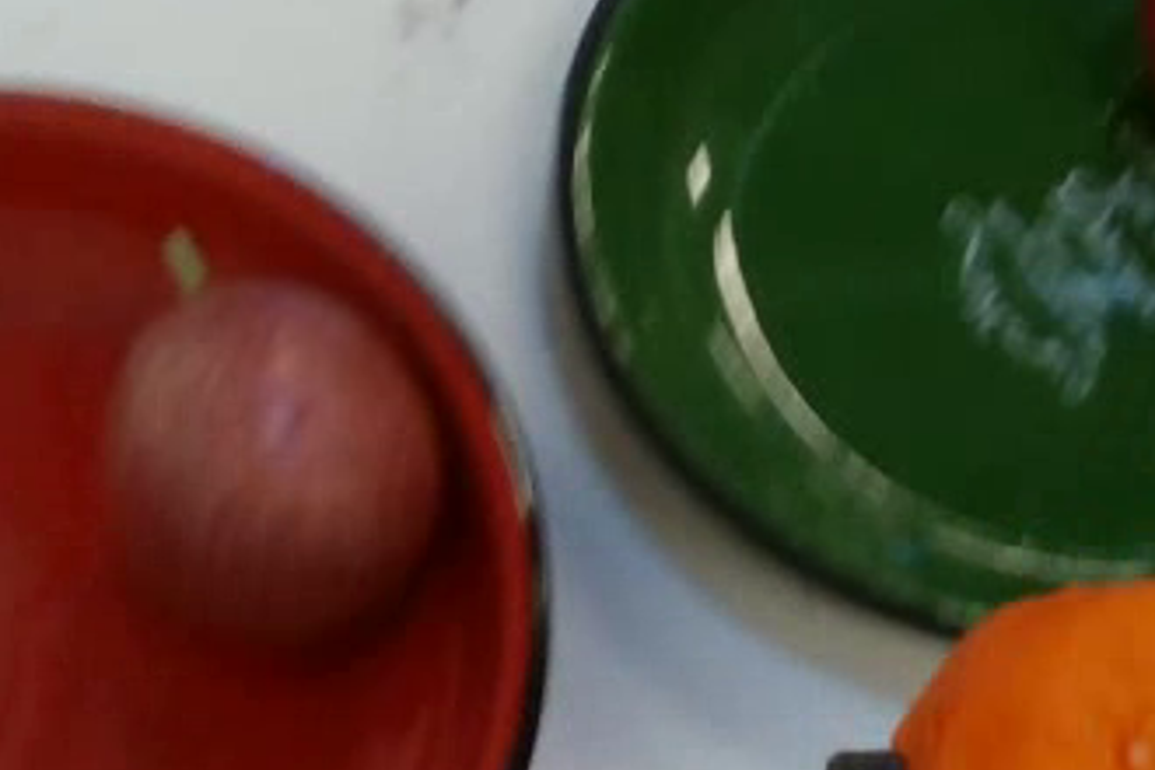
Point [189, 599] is 3.2 cm above the table.
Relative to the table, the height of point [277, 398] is 5.4 cm.
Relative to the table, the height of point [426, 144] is 0.0 cm.
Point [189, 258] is 2.2 cm above the table.
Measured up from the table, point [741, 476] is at 2.3 cm.
